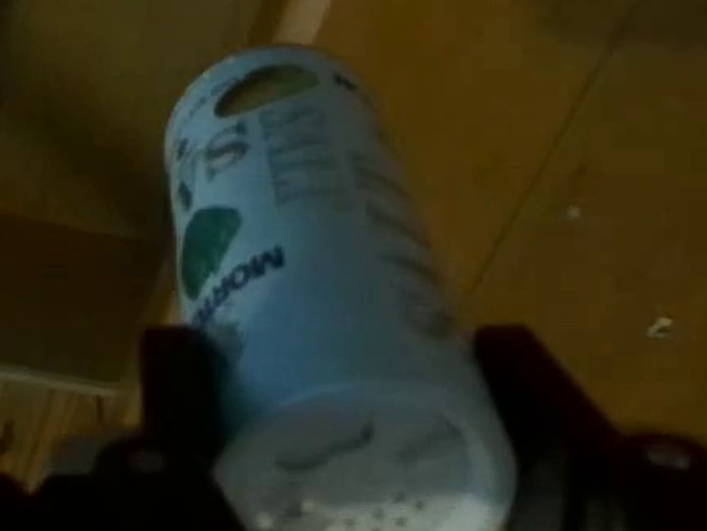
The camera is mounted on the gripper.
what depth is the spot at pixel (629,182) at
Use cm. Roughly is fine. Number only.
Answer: 37
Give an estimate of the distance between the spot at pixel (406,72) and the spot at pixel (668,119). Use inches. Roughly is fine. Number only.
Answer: 3
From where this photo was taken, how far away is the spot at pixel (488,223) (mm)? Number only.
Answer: 372
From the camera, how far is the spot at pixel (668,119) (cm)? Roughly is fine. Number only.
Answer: 36
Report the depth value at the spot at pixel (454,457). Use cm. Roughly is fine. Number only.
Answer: 15
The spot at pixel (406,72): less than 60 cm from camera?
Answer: yes
